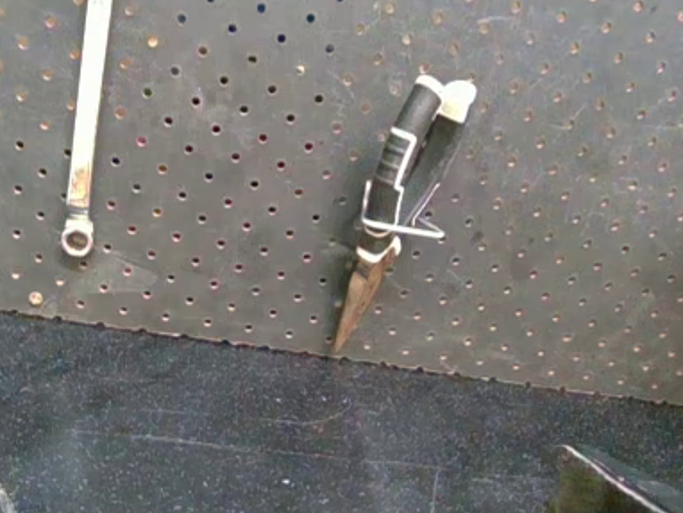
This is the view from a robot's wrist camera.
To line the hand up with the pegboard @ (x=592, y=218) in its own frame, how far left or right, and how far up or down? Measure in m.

right 0.18 m; down 0.05 m

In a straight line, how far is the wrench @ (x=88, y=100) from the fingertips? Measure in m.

0.27 m

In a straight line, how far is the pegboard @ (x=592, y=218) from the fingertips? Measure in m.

0.33 m

